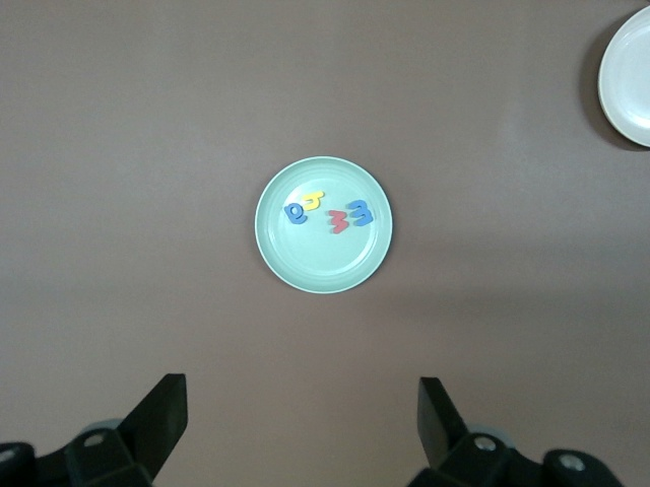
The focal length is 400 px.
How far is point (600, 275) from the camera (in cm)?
59.7
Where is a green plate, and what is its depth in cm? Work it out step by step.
Position in the image: (320, 270)
Edge pixels: (254, 225), (392, 225)
Size in the image = 392 − 254 = 138 px
Physical size ≈ 20.1 cm
Depth = focal length × physical size / size in the image = 400 × 20.1 / 138 = 58.3 cm
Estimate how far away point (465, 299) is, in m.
0.60
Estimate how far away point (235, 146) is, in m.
0.58
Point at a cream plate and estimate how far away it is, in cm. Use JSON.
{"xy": [629, 72], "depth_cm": 55.5}
